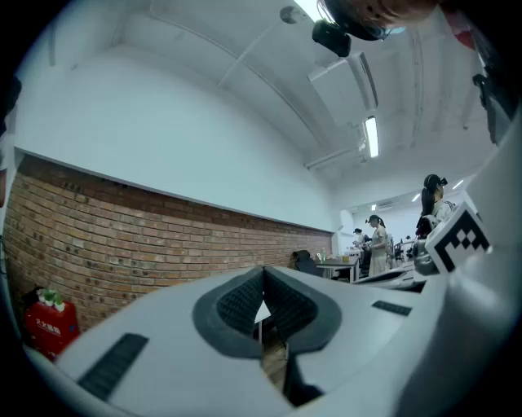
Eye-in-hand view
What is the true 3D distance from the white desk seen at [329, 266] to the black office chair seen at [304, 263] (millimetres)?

608 millimetres

